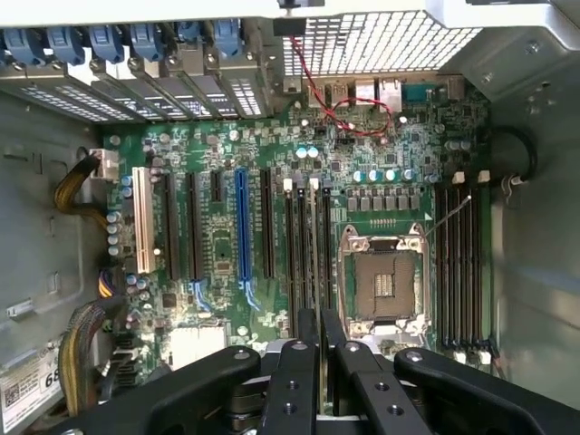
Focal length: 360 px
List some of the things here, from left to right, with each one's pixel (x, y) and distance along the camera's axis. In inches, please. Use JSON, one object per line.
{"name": "blue plastic clip", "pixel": [25, 46], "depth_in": 6.8}
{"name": "blue plastic clip", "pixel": [65, 43], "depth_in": 6.8}
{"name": "black yellow cable bundle", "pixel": [65, 193], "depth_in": 9.1}
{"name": "black yellow cable bundle", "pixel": [76, 379], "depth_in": 8.8}
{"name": "blue plastic clip", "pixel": [105, 40], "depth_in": 6.8}
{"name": "beige expansion slot", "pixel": [142, 188], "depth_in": 11.3}
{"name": "blue plastic clip", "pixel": [146, 39], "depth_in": 6.8}
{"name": "black memory slot", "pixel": [169, 204], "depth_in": 11.5}
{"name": "blue plastic clip", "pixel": [188, 32], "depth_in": 6.9}
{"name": "black memory slot", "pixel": [195, 256], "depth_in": 11.6}
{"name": "black expansion slot", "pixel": [216, 177], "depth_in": 11.5}
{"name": "blue plastic clip", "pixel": [227, 40], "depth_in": 6.8}
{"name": "blue expansion slot", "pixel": [241, 175], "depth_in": 11.5}
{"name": "green motherboard", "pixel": [257, 222], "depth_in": 11.8}
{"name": "black memory slot", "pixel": [265, 175], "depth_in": 11.4}
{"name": "black memory slot", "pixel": [291, 273], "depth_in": 11.8}
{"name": "red wire", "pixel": [297, 49], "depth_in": 8.3}
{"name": "black memory slot", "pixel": [304, 278], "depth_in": 11.8}
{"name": "black memory slot", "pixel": [326, 238], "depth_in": 11.7}
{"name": "black memory slot", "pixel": [477, 195], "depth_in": 11.5}

